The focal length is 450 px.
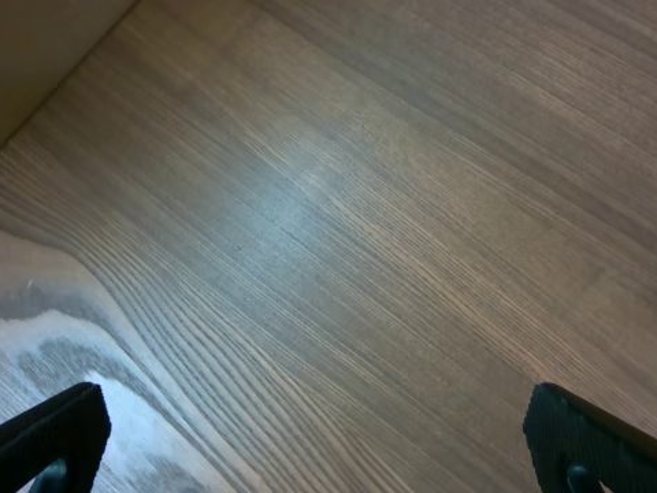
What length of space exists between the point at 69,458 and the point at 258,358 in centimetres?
27.6

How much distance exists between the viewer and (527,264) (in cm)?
34.8

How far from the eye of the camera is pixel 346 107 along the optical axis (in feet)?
1.252

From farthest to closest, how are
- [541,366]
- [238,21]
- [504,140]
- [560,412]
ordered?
[238,21] > [504,140] > [541,366] > [560,412]

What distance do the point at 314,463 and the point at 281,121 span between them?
27.9cm

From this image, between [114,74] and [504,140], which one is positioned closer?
[504,140]

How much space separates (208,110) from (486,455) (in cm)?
35.9

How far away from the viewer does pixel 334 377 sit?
0.345 meters

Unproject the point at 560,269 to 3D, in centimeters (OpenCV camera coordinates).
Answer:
(18.0, 1.8, 34.5)

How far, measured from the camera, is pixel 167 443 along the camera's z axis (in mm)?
347

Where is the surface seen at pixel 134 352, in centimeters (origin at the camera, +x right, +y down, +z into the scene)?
(-15.9, 8.7, 36.1)

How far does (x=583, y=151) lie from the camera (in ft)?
1.179

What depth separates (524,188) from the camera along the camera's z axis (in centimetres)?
35.8

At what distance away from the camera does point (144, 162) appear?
388mm

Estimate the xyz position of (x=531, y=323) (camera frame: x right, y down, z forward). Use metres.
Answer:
(0.155, 0.059, 0.340)

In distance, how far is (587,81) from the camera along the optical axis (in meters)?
0.369

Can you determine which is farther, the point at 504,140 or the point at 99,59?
the point at 99,59

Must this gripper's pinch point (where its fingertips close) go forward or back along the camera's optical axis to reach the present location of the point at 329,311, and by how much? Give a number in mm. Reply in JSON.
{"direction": "forward", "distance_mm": 258}

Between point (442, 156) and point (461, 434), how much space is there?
8.56 inches

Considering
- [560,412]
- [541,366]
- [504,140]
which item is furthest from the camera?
[504,140]

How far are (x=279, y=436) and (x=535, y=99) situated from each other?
342 mm

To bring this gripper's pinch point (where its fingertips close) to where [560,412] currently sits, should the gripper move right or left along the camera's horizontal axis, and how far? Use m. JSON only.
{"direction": "right", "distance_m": 0.046}

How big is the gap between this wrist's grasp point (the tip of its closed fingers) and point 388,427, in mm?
266

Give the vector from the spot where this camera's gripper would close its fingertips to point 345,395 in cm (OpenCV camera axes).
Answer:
(1.5, 8.0, 24.7)

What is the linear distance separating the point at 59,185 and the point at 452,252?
1.135 feet

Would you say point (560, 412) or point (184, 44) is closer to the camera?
point (560, 412)

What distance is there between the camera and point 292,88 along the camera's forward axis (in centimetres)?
38.9
